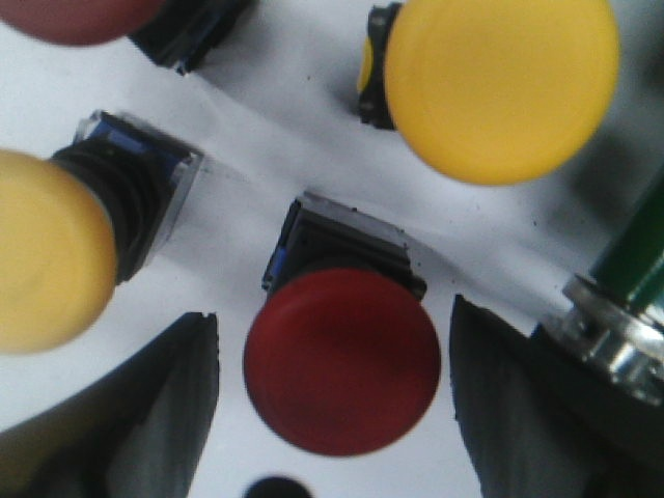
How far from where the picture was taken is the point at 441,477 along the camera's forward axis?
192 millimetres

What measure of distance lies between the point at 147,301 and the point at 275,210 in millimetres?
54

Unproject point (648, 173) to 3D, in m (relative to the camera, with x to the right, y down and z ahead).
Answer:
(0.100, -0.017, 0.162)

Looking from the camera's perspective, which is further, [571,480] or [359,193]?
[359,193]

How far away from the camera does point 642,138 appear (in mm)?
160

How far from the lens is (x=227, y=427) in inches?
7.29

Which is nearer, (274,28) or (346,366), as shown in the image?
(346,366)

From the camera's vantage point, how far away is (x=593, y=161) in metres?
0.162

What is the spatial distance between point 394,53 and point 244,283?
0.107m

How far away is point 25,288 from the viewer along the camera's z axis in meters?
0.091

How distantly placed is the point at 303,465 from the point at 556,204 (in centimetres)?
12.9

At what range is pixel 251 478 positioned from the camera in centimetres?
19.1

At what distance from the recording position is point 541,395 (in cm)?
8.3

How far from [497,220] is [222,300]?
0.313 ft

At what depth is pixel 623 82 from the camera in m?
0.156

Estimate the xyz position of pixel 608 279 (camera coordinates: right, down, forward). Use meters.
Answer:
(0.057, 0.011, 0.106)

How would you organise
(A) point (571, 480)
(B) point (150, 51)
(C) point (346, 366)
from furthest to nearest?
(B) point (150, 51)
(C) point (346, 366)
(A) point (571, 480)

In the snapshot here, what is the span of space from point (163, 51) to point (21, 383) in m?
0.133

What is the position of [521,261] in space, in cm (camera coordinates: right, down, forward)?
(6.3, 1.2, 17.1)

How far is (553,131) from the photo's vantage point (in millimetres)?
86

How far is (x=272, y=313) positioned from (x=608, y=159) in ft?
0.406

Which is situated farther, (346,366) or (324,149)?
(324,149)

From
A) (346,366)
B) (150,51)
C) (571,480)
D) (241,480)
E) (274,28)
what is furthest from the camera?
(241,480)
